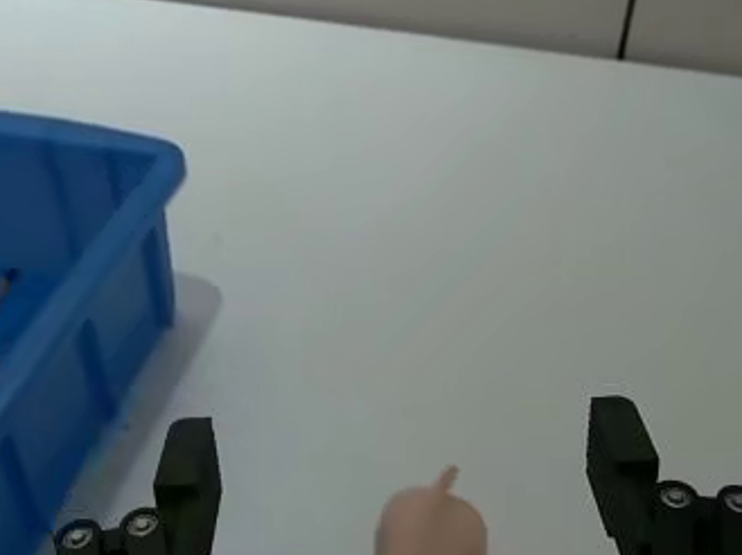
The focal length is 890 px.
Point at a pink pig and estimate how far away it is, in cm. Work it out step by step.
Position in the image: (422, 551)
Endpoints: (375, 543), (488, 543)
Apparent size = 488 - 375 = 113 px
True size: about 2.9 cm
Depth = focal length * true size / apparent size = 890 * 2.9 / 113 = 22.8 cm
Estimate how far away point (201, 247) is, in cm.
38.3
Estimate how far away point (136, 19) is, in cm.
54.2
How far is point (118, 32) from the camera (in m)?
0.529
